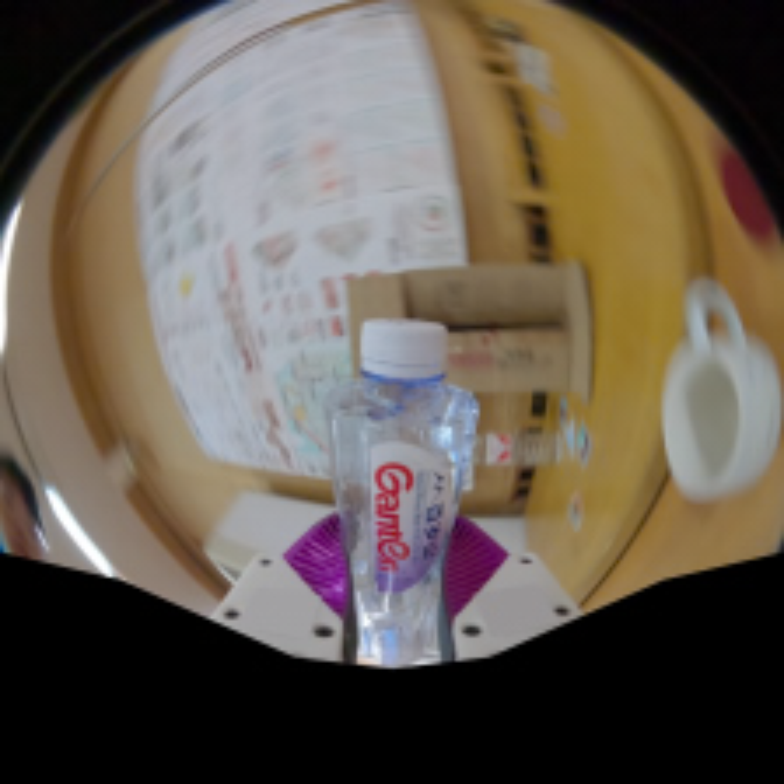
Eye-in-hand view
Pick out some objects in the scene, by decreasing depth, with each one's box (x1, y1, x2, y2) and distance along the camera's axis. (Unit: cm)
white printed paper sheet: [136, 4, 466, 476], 56.3 cm
cardboard box: [346, 262, 592, 402], 50.6 cm

